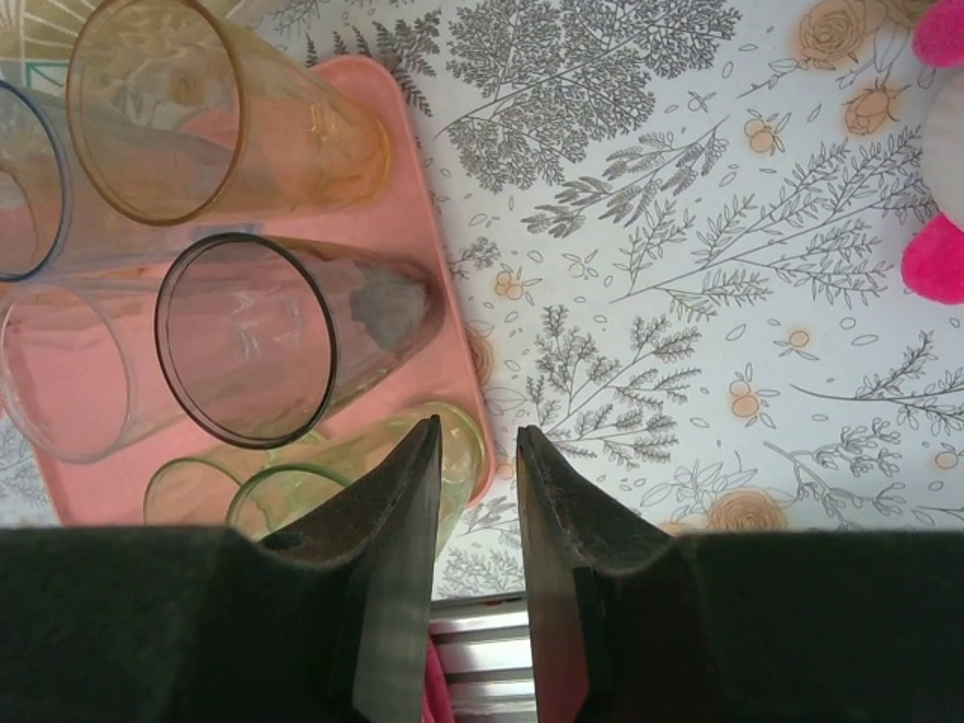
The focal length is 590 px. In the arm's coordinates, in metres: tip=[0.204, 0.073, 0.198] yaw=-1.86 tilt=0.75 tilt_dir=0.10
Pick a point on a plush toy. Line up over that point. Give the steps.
Plush toy: at (931, 267)
Going straight down, the gripper lands at: (597, 334)
Error right in the picture ≈ 0.141 m
Error up in the picture ≈ 0.040 m
Picture right, in the arm's axes = (cos(yaw), sin(yaw)) = (cos(-1.86), sin(-1.86)) = (-0.285, -0.958)
Picture up, in the arm's axes = (-sin(yaw), cos(yaw)) = (0.958, -0.285)
Move = error right × picture right + error up × picture up = 0.141 × (-0.285, -0.958) + 0.040 × (0.958, -0.285) = (-0.002, -0.146) m
Target = tip + move = (0.204, 0.073) + (-0.002, -0.146) = (0.202, -0.073) m
Distance to move = √((-0.002)² + (-0.146)²) = 0.146 m
Already lined up (within 0.02 m)? 0.146 ≥ 0.02, so no
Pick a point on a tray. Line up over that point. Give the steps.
Tray: at (101, 493)
Going straight down, the gripper lands at: (597, 334)
Error right in the picture ≈ -0.382 m
Error up in the picture ≈ -0.147 m
Picture right, in the arm's axes = (cos(yaw), sin(yaw)) = (cos(-1.86), sin(-1.86)) = (-0.285, -0.958)
Picture up, in the arm's axes = (-sin(yaw), cos(yaw)) = (0.958, -0.285)
Move = error right × picture right + error up × picture up = -0.382 × (-0.285, -0.958) + (-0.147) × (0.958, -0.285) = (-0.032, 0.408) m
Target = tip + move = (0.204, 0.073) + (-0.032, 0.408) = (0.172, 0.481) m
Distance to move = √((-0.032)² + 0.408²) = 0.409 m
Already lined up (within 0.02 m)? 0.409 ≥ 0.02, so no
